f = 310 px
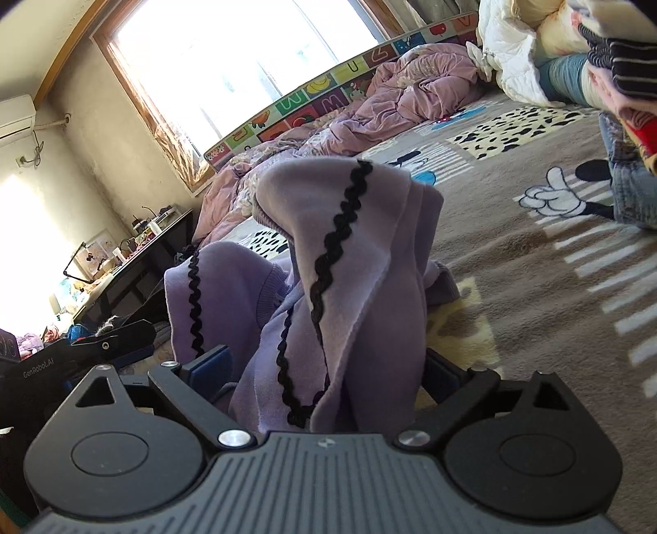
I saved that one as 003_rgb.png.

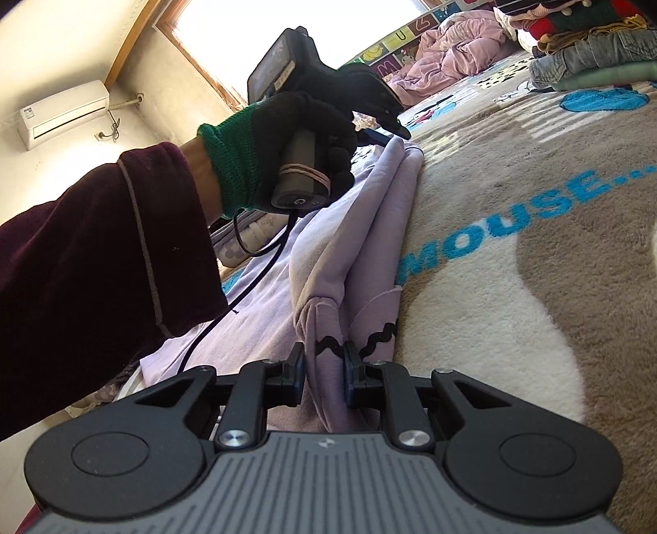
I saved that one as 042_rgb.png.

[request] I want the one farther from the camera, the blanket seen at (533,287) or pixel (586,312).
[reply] the blanket seen at (533,287)
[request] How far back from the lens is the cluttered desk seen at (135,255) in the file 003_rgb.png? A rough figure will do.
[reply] 1.5m
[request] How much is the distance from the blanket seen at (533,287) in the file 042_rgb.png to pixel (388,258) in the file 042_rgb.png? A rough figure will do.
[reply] 0.1m
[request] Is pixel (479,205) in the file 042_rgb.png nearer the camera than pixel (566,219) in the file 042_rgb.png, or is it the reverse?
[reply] pixel (566,219) in the file 042_rgb.png
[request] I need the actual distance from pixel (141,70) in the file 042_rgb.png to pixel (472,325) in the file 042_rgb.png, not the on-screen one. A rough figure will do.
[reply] 3.0m
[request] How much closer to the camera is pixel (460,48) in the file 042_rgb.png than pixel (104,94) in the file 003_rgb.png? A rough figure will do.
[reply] 0.5m
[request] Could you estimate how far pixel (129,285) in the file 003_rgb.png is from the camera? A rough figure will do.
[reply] 1.9m
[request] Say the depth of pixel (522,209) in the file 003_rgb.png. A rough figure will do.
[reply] 0.3m
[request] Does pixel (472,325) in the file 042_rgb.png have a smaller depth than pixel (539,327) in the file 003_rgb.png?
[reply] yes
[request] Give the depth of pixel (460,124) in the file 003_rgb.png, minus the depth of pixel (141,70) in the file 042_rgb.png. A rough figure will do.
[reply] -1.1m
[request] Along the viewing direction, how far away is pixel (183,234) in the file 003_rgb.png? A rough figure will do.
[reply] 1.9m
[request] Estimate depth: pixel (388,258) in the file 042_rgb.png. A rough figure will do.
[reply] 0.2m
